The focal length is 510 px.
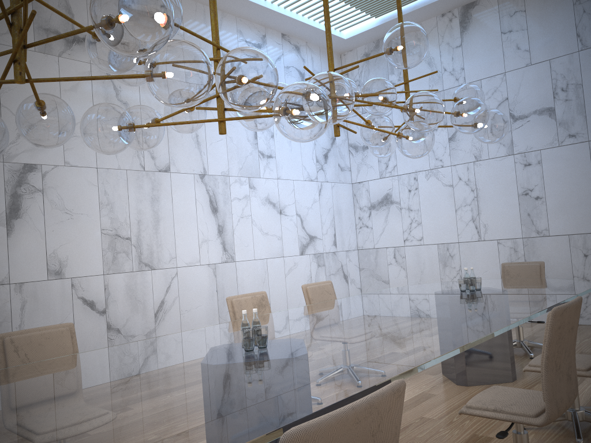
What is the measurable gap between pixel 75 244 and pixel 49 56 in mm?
2124

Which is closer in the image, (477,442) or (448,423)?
(477,442)

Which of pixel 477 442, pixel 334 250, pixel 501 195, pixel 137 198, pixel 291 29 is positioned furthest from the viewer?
pixel 334 250

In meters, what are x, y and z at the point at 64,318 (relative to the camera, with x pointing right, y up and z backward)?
(-2.51, -1.05, -5.55)

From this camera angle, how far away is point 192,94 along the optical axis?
6.92 ft

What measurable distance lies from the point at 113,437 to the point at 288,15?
296 inches

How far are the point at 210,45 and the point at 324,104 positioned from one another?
5664mm

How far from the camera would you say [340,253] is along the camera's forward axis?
362 inches

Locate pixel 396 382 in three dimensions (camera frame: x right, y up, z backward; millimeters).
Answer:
(275, -436, -1389)

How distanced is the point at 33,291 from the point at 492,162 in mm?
6500

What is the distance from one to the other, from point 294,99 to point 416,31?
122cm

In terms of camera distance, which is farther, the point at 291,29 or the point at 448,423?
the point at 291,29

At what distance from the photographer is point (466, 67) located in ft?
26.6

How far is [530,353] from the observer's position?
17.9ft

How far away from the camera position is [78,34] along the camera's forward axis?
235 inches

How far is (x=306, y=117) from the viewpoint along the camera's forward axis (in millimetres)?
2296

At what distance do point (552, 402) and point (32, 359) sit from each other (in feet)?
9.90

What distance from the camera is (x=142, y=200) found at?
6387 mm

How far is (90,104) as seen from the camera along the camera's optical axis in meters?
6.01

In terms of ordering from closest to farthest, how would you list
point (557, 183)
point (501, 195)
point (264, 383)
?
point (264, 383) → point (557, 183) → point (501, 195)

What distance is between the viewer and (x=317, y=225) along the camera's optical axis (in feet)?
28.9

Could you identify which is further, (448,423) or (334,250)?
(334,250)

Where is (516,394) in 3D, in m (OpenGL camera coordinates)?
(1.24, -0.97, -2.87)
